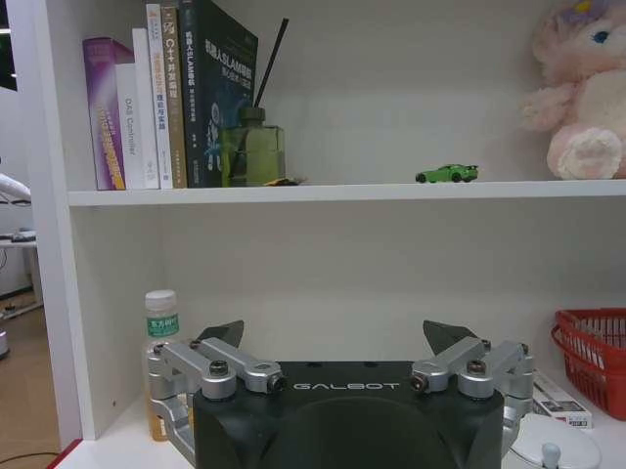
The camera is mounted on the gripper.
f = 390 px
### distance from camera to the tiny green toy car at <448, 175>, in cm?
49.8 cm.

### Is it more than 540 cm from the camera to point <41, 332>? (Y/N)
N.

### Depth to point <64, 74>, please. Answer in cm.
47.9 cm.

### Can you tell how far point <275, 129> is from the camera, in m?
0.555 m.

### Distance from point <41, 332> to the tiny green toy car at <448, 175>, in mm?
3409 mm.

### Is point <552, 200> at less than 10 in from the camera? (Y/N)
N.

